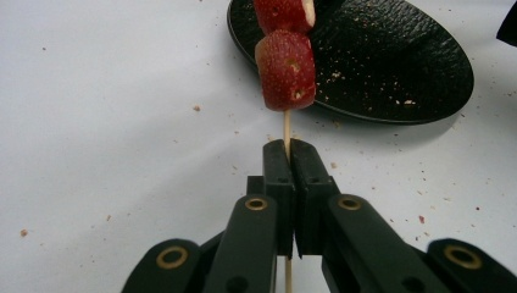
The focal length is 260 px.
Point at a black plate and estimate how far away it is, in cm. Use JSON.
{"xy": [395, 76], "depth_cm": 21.7}
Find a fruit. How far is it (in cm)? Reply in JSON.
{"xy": [284, 57], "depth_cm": 8.6}
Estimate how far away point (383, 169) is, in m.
0.17
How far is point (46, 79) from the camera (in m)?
0.17
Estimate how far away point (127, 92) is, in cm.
17.6
